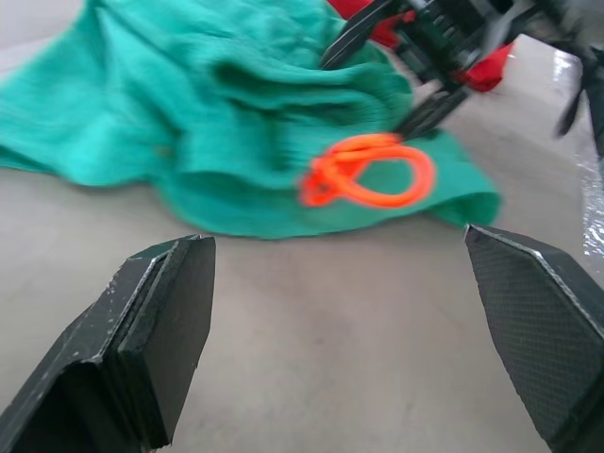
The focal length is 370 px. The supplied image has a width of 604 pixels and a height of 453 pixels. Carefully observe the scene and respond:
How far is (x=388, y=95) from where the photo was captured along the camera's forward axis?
0.21 m

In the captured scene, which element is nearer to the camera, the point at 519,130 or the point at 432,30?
the point at 432,30

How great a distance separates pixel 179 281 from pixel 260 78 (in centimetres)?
12.8

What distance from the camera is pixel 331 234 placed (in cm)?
18.8

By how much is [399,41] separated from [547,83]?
31.9 cm

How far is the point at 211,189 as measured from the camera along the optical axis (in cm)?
16.6

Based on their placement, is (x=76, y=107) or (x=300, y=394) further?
(x=76, y=107)

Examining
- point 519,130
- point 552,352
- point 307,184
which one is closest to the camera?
point 552,352

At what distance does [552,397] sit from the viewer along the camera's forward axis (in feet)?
0.21

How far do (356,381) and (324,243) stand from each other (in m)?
0.07

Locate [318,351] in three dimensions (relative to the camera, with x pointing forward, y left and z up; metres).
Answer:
(0.143, -0.006, -0.049)

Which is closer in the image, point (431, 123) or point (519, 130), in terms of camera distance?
point (431, 123)

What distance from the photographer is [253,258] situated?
0.17 m

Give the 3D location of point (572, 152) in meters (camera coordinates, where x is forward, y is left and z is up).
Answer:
(0.338, -0.246, 0.067)

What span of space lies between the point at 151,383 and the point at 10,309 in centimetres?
10.5

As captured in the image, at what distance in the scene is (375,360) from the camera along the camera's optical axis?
0.14 meters

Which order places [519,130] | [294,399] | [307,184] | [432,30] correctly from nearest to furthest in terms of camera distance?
1. [294,399]
2. [307,184]
3. [432,30]
4. [519,130]

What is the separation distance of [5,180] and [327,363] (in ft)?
0.52

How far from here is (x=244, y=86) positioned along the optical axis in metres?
0.17

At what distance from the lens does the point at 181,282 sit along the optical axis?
0.07 m

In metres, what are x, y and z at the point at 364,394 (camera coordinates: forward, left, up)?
(0.135, -0.022, -0.062)

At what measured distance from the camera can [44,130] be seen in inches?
6.66

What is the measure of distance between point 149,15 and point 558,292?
0.20 meters
